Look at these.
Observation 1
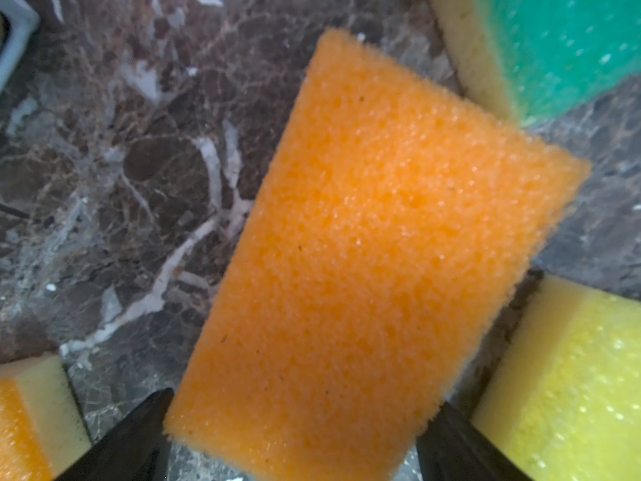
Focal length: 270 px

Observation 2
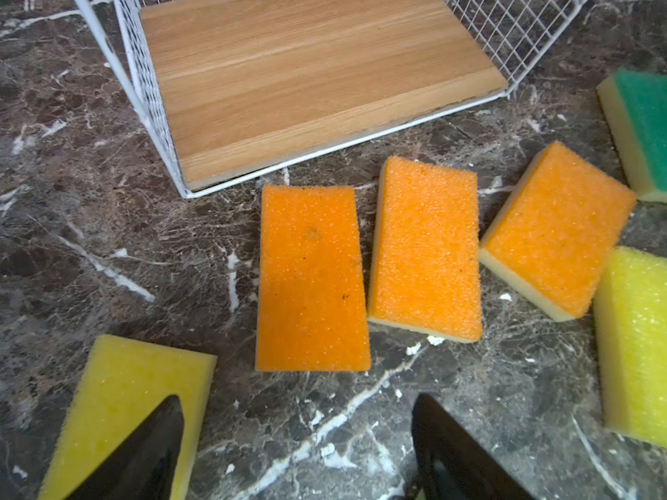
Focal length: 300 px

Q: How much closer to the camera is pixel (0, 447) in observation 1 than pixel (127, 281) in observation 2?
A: 110 mm
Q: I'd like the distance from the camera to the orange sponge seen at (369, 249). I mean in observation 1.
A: 70 mm
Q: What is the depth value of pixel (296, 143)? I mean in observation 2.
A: 230 mm
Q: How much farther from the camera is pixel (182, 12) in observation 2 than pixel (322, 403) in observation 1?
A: 180 mm
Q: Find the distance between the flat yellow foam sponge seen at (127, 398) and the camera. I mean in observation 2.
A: 152 mm
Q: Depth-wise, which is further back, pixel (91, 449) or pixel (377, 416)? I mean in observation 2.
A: pixel (377, 416)
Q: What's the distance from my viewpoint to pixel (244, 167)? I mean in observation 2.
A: 216 mm
